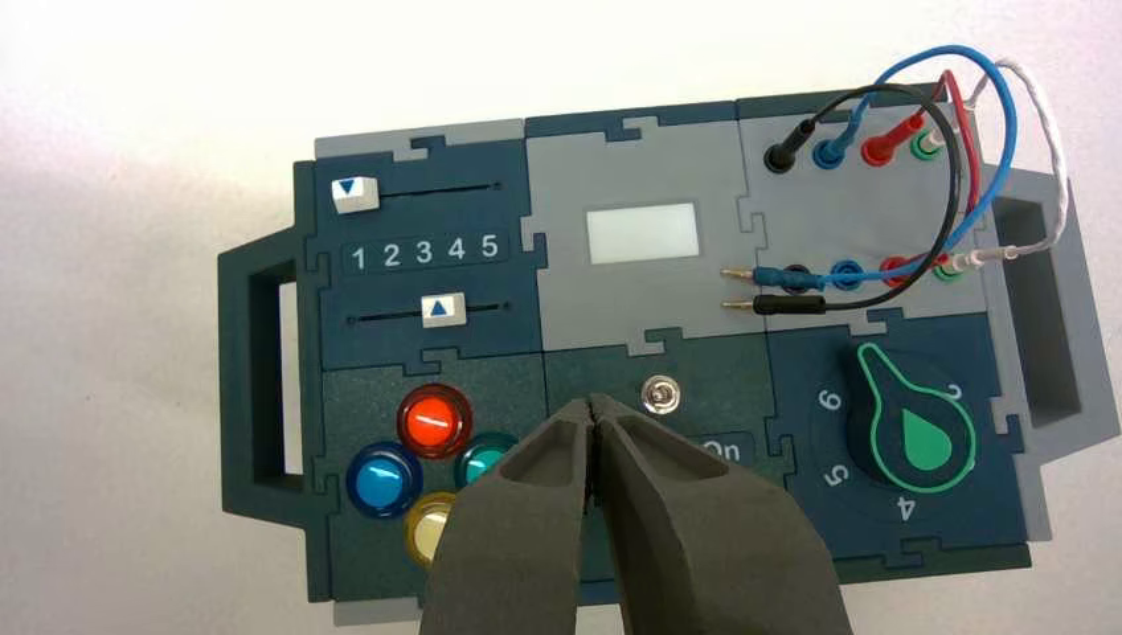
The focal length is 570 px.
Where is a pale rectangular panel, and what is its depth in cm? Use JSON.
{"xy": [645, 234], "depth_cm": 26.0}
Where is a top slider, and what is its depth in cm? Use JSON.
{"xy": [356, 197], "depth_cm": 25.1}
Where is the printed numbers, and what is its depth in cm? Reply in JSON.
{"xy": [425, 250], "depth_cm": 26.1}
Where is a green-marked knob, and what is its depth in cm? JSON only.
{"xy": [914, 421], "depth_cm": 23.4}
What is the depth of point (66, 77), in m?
0.37
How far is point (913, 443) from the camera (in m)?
0.23
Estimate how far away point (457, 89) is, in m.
0.36
